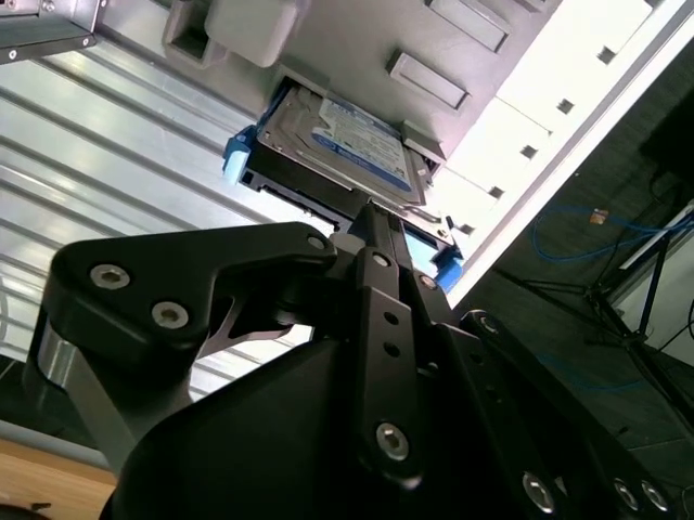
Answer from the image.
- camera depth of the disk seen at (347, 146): 0.224 m
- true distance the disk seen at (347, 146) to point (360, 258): 0.119 m
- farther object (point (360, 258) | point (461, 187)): Point (461, 187)
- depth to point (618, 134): 1.099 m
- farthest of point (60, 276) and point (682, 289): Point (682, 289)
